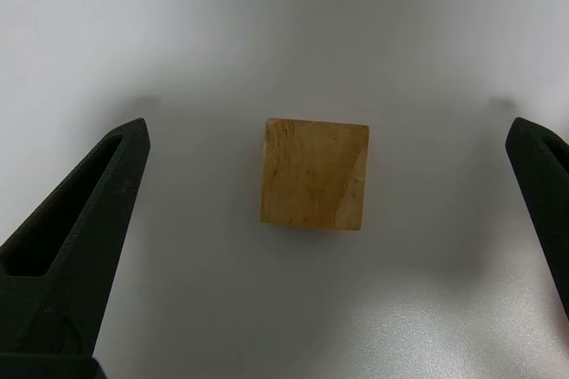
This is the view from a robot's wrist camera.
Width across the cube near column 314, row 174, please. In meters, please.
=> 0.025 meters.
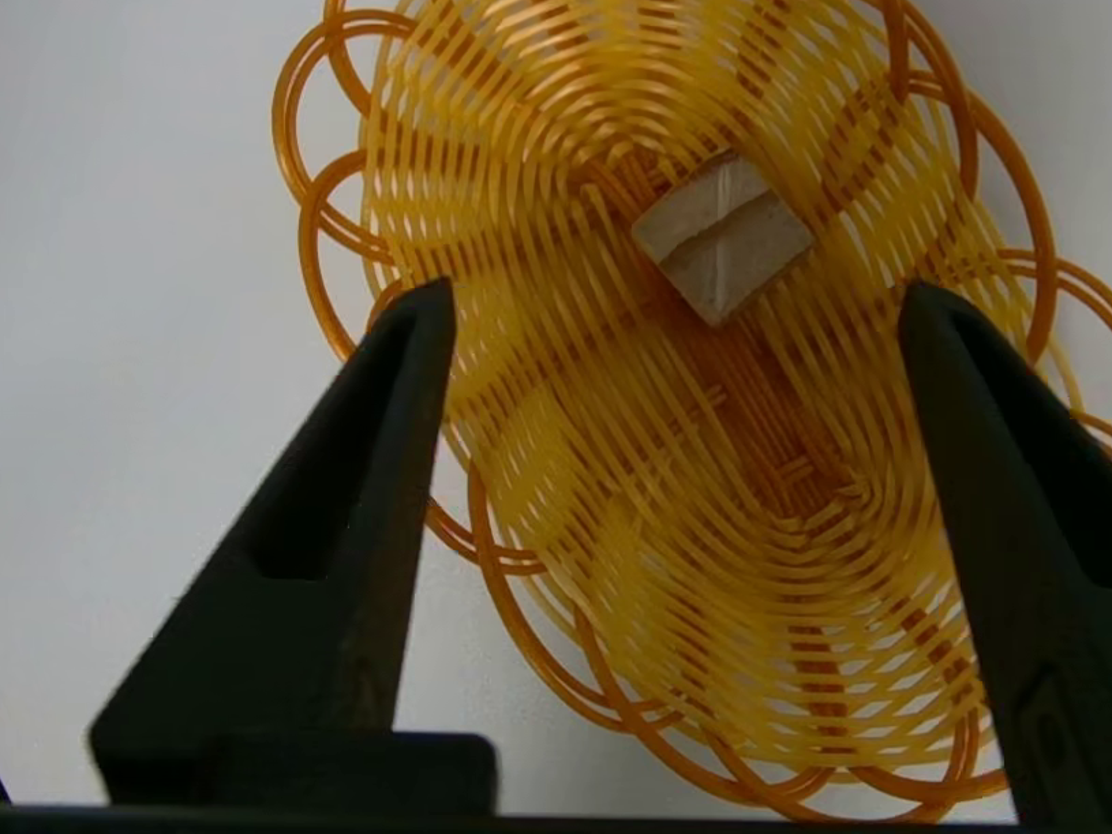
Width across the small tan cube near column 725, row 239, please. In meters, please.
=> 0.027 meters.
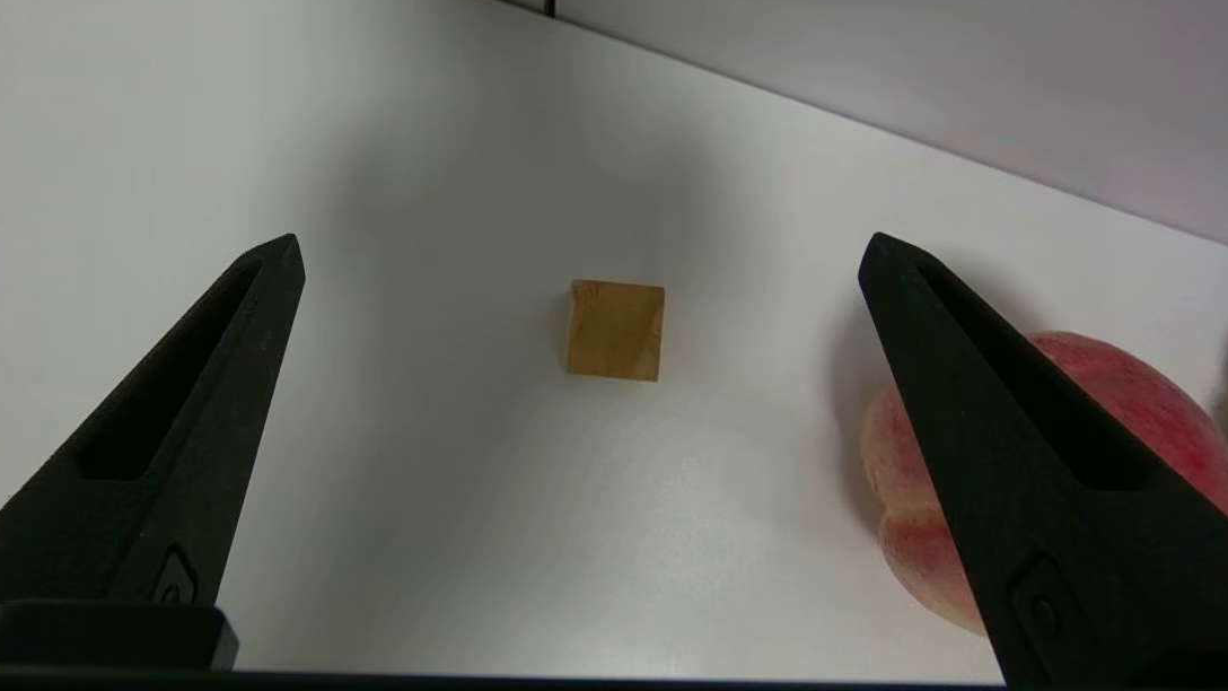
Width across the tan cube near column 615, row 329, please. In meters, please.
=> 0.026 meters.
